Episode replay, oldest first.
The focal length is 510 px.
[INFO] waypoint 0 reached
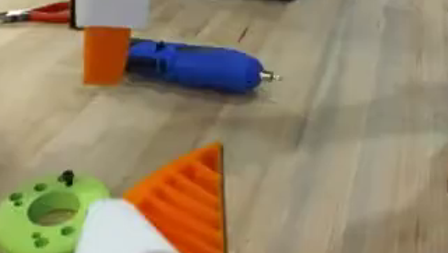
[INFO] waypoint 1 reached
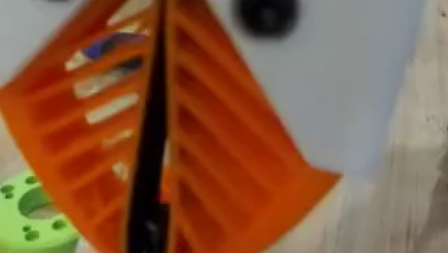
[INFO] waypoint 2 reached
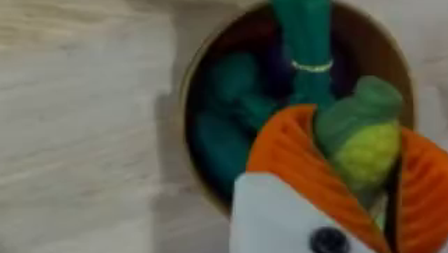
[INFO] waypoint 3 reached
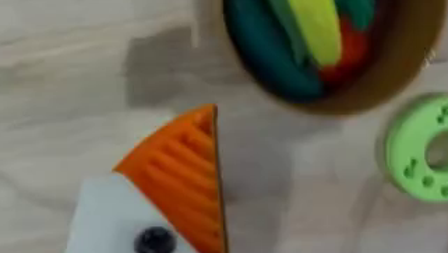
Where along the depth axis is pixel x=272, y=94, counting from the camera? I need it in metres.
approximately 0.342 meters
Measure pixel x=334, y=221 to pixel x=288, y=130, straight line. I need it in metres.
approximately 0.087 meters
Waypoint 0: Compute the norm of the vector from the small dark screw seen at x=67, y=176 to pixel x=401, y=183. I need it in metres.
approximately 0.279 meters
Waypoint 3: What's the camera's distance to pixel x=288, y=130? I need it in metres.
approximately 0.413 meters
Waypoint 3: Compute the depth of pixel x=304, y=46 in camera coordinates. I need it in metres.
approximately 0.329 meters
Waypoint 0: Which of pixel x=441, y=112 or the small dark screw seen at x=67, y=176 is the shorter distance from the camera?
the small dark screw seen at x=67, y=176
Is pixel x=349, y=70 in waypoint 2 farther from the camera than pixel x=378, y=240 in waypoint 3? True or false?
false
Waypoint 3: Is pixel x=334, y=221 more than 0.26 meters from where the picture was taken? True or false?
true
